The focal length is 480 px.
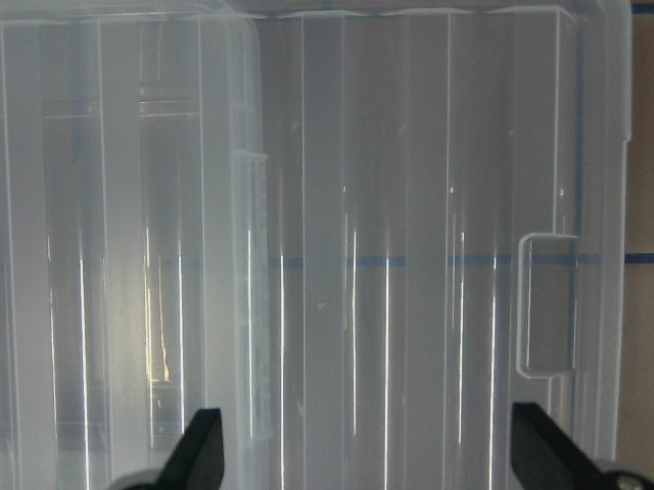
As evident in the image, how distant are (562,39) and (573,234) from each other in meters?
0.185

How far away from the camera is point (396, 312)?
18.46 inches

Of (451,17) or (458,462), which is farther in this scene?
(458,462)

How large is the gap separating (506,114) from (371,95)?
130mm

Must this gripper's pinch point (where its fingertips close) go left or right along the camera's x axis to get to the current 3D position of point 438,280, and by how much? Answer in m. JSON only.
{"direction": "right", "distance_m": 0.096}

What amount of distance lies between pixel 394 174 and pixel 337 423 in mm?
255

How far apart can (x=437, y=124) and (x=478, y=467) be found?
344mm

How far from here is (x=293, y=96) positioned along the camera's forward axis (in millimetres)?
456

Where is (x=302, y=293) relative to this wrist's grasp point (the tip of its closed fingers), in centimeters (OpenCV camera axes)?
(-3.8, -1.0, 30.9)

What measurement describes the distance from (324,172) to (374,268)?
10.7 cm

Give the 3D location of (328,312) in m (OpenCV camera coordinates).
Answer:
(-0.001, 0.067, 0.470)

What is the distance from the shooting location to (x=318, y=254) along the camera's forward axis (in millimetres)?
467

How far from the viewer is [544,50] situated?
0.448m

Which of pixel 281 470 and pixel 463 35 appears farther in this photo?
pixel 281 470

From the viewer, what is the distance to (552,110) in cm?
45.2

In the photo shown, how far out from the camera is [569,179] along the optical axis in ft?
1.496

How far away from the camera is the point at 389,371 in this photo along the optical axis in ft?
1.552

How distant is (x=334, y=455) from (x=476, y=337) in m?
0.186

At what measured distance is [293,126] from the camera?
0.458m

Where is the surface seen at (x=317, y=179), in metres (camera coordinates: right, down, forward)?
(-0.012, -0.064, 0.462)

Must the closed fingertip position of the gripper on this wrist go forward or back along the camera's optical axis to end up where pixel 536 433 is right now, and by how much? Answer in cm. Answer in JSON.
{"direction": "back", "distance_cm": 3.3}

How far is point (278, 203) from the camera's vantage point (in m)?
0.464

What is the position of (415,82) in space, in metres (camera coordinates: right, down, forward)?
(0.082, -0.156, 0.453)

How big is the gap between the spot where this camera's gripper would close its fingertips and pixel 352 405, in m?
0.333
